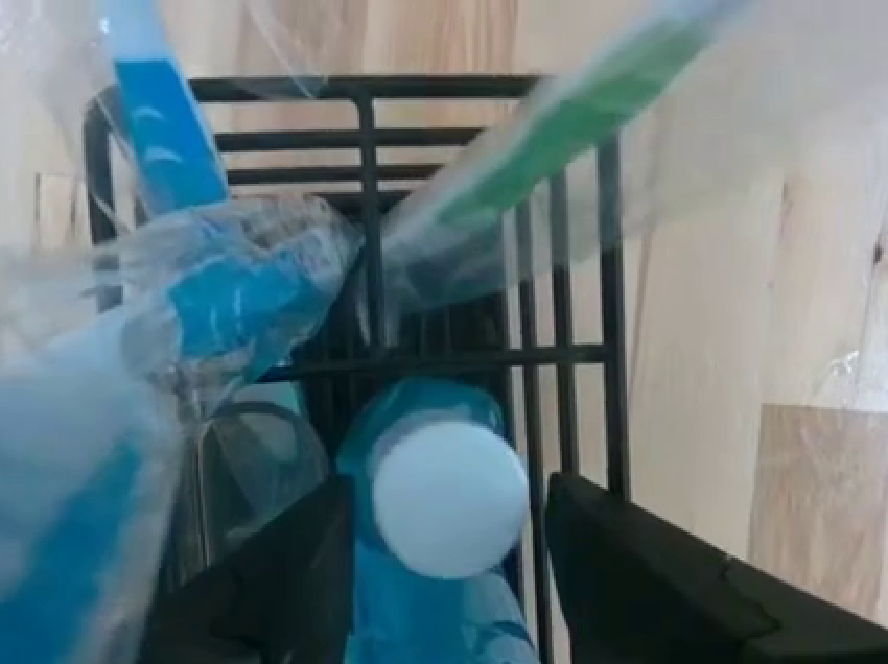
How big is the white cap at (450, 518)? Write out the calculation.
Physical size ≈ 2.2 cm
Edge pixels: (450, 420), (450, 577)
Size in the image = 577 − 420 = 157 px
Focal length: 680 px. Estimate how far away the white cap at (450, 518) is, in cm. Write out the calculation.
Depth = focal length × physical size / size in the image = 680 × 2.2 / 157 = 9.5 cm
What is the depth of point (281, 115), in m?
0.191
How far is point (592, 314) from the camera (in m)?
0.200
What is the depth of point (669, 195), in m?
0.202
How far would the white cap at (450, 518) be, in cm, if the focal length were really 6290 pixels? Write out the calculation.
Depth = focal length × physical size / size in the image = 6290 × 2.2 / 157 = 88.1 cm
